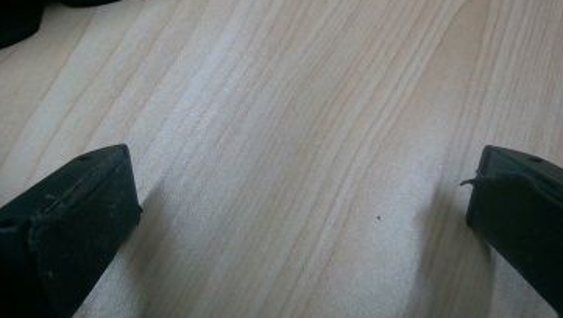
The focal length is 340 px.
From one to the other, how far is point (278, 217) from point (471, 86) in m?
0.08

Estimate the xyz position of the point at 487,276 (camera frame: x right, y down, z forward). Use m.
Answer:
(0.054, 0.031, 0.088)

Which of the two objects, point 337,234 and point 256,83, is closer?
point 337,234

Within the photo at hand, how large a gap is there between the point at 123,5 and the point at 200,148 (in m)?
0.07

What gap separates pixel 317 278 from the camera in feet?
0.28

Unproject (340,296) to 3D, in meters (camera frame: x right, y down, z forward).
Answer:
(0.015, 0.035, 0.085)

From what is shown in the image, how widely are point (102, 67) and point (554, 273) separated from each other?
0.13 meters

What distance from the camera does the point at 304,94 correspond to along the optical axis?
11.0 centimetres

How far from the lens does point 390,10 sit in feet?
0.41

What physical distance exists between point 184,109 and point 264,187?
0.04 m

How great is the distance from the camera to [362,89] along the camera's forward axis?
111mm

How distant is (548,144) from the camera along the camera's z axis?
10.4 centimetres

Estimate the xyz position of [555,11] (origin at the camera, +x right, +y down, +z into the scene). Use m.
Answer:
(0.103, -0.055, 0.128)

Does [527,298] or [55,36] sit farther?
[55,36]

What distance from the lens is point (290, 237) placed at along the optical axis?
91 mm

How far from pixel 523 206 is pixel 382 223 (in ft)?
0.11

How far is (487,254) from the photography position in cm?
9.0

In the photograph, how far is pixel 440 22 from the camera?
4.90 inches

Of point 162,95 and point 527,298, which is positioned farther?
point 162,95

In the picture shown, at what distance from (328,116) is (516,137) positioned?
0.193 feet

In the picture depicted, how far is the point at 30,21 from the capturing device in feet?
0.38
